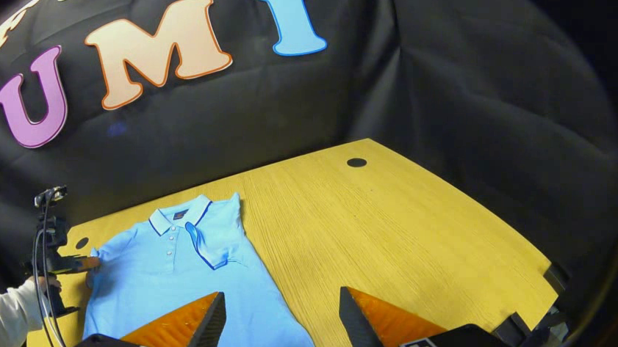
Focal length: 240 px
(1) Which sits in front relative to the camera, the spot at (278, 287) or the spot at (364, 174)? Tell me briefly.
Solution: The spot at (278, 287), it seems.
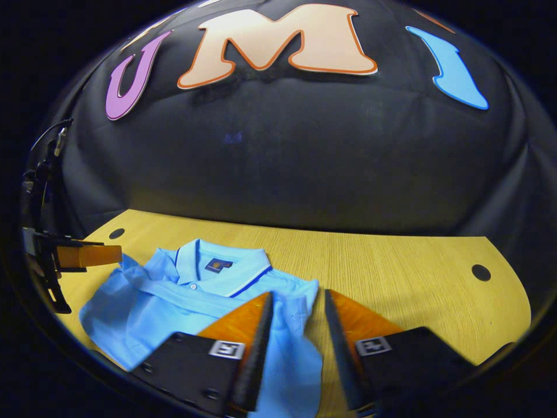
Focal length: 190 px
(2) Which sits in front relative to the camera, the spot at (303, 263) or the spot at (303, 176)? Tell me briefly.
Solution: The spot at (303, 263), it seems.
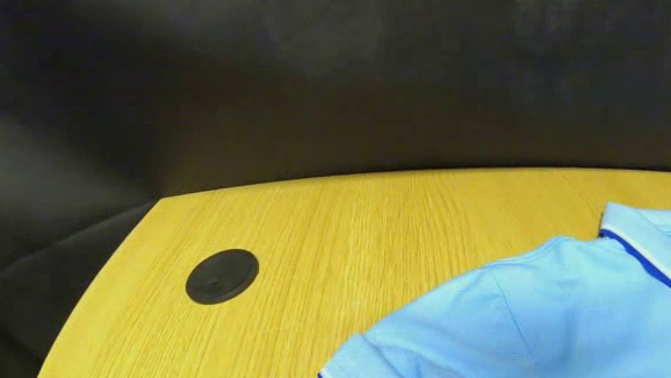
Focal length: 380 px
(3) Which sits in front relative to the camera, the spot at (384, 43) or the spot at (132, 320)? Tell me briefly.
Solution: The spot at (132, 320), it seems.
